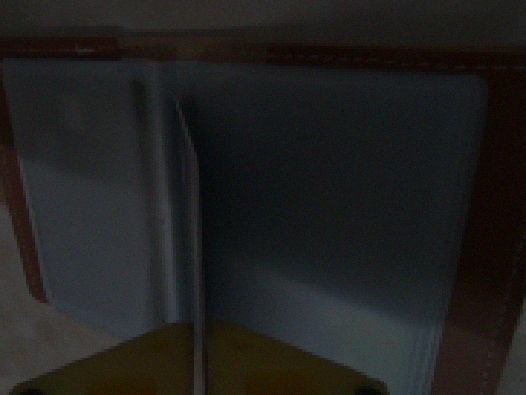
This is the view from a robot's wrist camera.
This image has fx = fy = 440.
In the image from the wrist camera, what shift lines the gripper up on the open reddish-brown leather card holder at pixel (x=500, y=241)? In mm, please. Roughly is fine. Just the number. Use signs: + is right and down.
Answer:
(+63, -20)
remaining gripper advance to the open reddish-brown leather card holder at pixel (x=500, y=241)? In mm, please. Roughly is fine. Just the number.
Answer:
8
